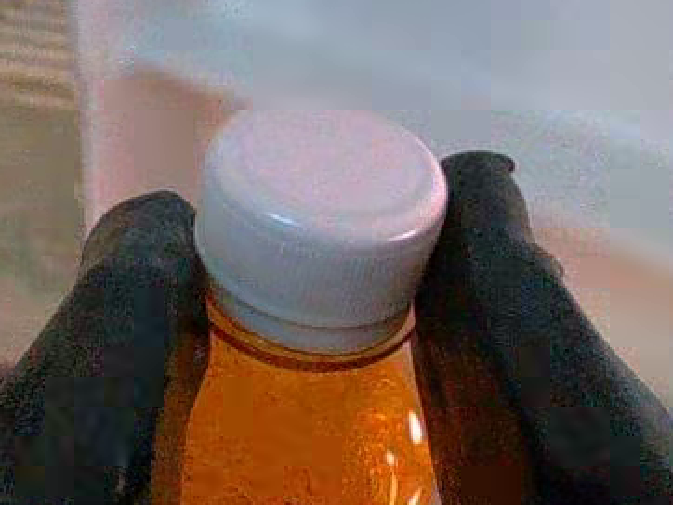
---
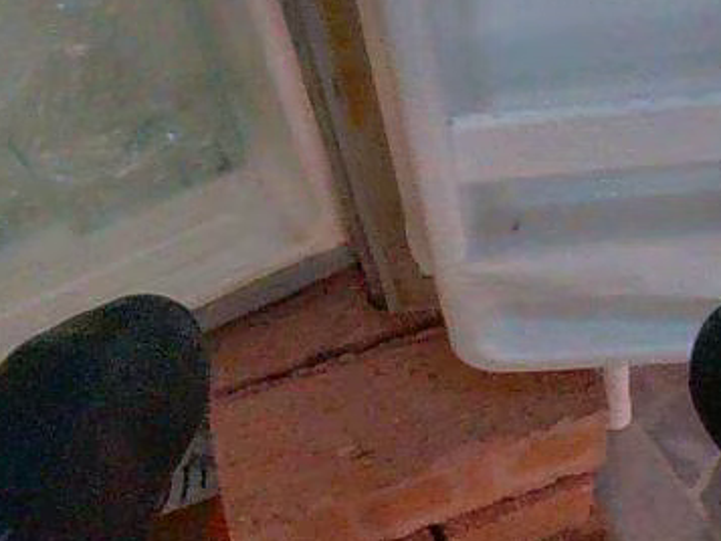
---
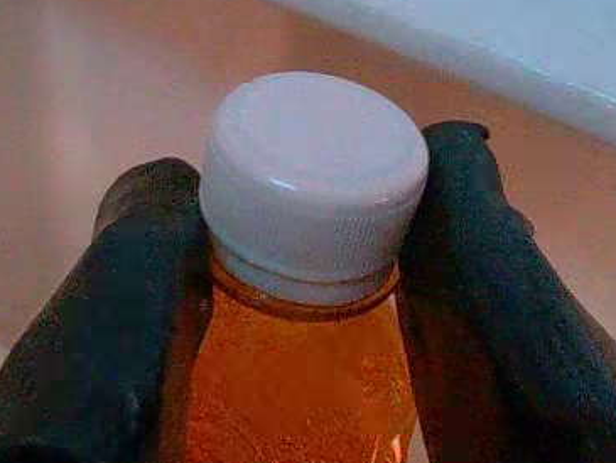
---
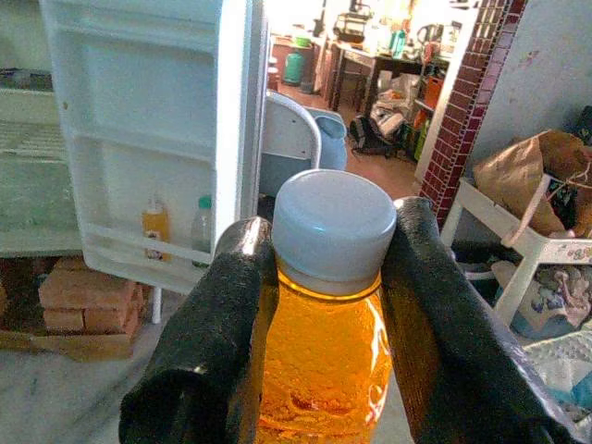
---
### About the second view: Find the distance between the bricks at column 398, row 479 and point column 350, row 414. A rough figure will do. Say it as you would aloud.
Four centimetres

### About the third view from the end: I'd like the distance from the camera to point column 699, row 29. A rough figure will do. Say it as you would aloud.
Twenty-eight centimetres

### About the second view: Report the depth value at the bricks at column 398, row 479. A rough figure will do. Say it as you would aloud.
Forty centimetres

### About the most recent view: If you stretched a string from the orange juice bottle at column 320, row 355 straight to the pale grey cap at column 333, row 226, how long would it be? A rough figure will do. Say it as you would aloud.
Four centimetres

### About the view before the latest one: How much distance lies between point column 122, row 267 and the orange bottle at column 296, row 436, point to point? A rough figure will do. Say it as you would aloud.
Five centimetres

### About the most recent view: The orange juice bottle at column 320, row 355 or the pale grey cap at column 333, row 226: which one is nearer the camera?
The pale grey cap

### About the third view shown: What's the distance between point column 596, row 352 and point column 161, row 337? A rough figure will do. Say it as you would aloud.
Four centimetres

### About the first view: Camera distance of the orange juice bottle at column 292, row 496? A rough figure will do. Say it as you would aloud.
Ten centimetres

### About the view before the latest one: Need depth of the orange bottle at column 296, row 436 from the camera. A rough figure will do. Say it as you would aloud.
Ten centimetres

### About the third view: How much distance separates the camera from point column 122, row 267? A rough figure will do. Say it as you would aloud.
Seven centimetres

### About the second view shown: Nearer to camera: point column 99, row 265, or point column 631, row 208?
Point column 631, row 208

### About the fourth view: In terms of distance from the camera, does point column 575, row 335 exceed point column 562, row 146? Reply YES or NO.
NO

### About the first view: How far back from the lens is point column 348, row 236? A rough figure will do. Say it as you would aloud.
Eight centimetres

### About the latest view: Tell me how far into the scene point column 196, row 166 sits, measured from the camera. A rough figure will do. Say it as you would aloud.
Eighty centimetres

